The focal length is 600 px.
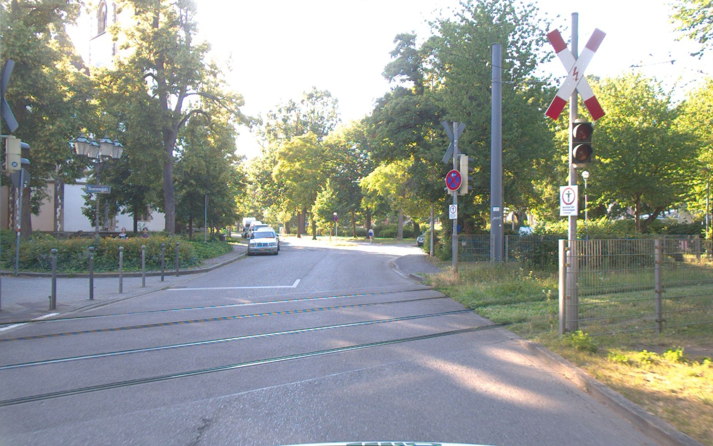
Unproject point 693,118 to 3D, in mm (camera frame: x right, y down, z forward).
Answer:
(16951, -4921, 30689)

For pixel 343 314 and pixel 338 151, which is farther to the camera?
pixel 338 151

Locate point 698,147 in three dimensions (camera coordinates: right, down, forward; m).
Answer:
(17.28, -3.52, 30.83)

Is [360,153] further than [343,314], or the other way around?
[360,153]

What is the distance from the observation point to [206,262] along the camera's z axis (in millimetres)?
24623

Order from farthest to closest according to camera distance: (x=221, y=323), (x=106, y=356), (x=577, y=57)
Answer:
(x=221, y=323) → (x=577, y=57) → (x=106, y=356)

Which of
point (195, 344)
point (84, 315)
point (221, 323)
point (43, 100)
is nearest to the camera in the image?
point (195, 344)

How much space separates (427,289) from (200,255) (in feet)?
49.6

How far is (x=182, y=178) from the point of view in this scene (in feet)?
118

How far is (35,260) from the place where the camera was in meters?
19.5

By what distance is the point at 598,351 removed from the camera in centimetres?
685

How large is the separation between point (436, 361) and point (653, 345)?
282 cm

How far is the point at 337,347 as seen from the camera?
7538 mm

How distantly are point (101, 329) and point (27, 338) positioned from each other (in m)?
0.98

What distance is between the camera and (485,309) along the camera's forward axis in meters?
10.7

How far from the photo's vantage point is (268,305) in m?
11.5

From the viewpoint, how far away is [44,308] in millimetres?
11119

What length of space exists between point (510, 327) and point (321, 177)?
222 feet

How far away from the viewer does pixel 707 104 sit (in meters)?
31.8

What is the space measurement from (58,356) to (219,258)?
833 inches

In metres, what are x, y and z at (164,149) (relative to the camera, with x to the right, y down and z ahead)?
(-10.68, -3.58, 32.35)

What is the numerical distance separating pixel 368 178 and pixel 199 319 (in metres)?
52.1

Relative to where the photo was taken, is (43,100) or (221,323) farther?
(43,100)
